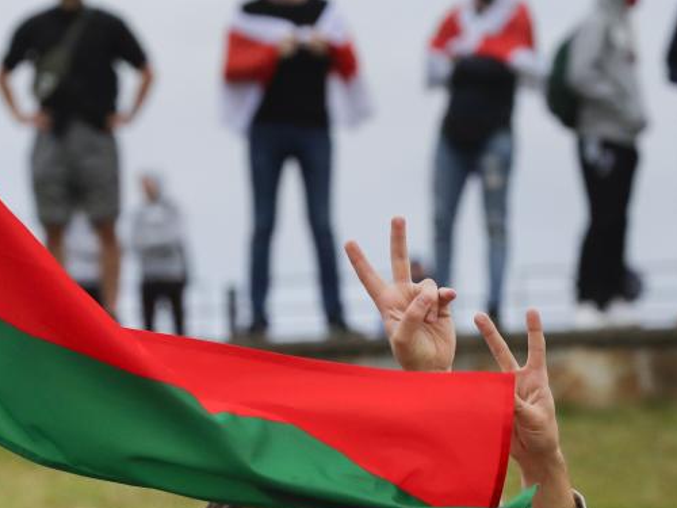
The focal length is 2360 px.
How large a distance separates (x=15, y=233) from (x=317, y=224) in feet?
33.3

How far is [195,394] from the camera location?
4.50 m

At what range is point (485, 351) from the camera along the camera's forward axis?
16026 mm

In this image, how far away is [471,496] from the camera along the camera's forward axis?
4.29 metres

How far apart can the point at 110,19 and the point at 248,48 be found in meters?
1.02

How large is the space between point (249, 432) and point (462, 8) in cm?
1077

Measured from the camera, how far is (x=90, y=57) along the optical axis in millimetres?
15050

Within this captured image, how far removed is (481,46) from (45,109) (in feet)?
9.24

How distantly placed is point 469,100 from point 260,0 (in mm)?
1456

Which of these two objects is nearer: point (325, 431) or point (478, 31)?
point (325, 431)

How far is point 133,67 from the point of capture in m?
15.2

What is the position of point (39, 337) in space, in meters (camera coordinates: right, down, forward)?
(-0.58, 0.16, 4.59)

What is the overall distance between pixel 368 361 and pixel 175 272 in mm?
1966

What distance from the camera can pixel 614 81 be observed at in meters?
14.8

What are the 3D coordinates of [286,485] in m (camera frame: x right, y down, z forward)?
(-0.10, 0.42, 4.30)

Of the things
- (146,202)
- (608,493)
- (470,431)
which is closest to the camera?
(470,431)

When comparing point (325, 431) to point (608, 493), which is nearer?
point (325, 431)

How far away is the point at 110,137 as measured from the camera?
15.4 metres

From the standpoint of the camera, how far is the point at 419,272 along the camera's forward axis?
14249mm

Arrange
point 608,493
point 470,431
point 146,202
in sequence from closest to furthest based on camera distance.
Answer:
point 470,431 < point 608,493 < point 146,202

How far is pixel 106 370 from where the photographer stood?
4535 millimetres

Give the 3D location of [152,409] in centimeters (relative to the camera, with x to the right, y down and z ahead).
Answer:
(-35, 29, 447)
